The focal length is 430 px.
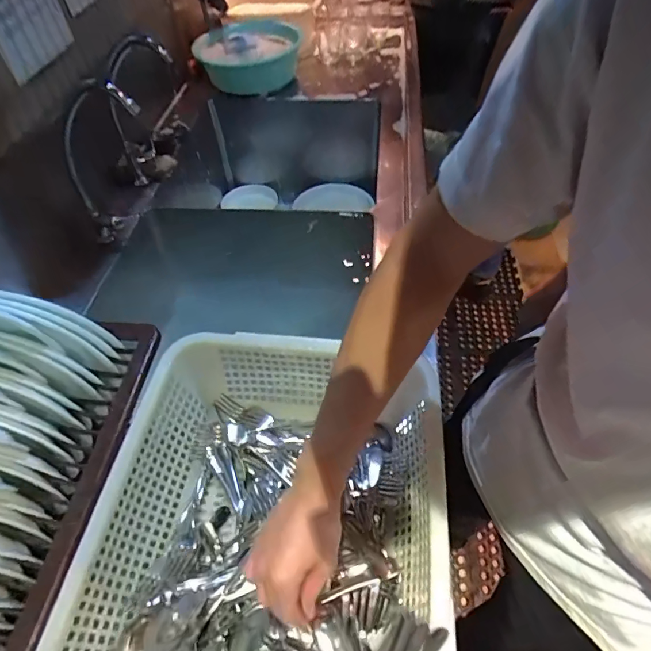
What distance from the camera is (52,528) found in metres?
0.446

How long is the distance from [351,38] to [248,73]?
430mm

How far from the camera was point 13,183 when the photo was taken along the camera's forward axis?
2.534ft

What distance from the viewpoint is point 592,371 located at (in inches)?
12.32

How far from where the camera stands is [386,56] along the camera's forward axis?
148.0 cm

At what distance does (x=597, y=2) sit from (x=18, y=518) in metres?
0.589

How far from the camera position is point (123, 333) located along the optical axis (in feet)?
1.889

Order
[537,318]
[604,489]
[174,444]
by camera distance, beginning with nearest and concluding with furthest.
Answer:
[604,489]
[174,444]
[537,318]

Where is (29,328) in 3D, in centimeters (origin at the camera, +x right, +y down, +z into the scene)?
(-33.3, 0.3, 48.7)

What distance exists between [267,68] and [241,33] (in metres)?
0.122

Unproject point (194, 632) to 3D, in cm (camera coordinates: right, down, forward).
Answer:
(-13.4, 31.3, 44.3)

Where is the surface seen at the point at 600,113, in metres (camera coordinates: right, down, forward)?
(0.145, -0.111, 0.228)

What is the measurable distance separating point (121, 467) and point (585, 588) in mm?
472

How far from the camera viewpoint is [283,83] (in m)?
1.267

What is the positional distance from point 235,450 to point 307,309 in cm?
49.4

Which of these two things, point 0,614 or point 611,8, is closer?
point 611,8

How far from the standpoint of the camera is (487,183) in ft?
0.960

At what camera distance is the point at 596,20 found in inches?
8.25

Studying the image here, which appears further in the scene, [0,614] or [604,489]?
[0,614]

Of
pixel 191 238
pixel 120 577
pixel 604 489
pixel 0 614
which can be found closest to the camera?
pixel 604 489

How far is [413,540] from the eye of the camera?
1.544 ft

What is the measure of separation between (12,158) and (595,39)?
90.3 centimetres

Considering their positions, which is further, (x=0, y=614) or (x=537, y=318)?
(x=537, y=318)
